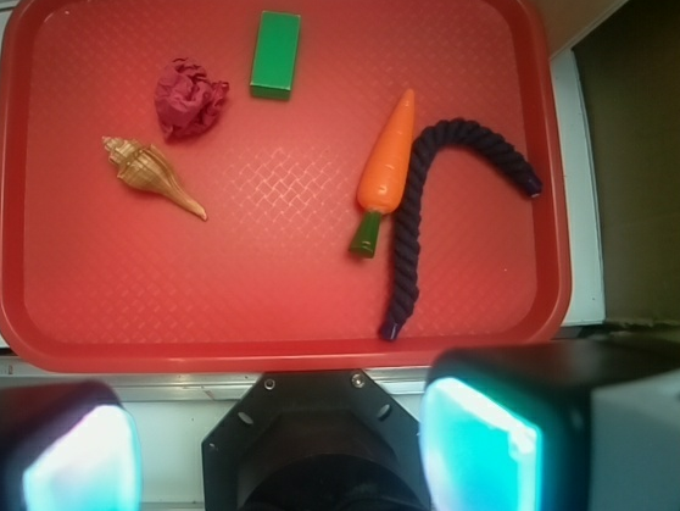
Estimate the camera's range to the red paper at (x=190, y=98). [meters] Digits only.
0.263

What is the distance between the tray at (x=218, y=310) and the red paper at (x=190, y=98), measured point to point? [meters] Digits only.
0.143

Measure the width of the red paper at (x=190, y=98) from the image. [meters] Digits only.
0.044

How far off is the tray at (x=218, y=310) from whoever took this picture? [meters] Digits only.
0.279

